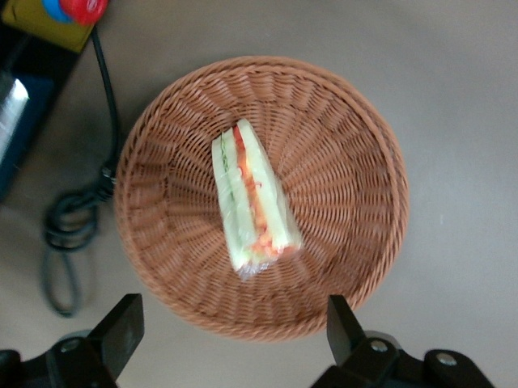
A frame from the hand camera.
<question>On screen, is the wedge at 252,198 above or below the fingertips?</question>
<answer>above</answer>
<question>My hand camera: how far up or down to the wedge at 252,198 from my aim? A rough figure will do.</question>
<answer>up 3 centimetres</answer>
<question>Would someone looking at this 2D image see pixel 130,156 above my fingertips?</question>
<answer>yes</answer>
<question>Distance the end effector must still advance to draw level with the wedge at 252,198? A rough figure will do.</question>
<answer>11 centimetres</answer>
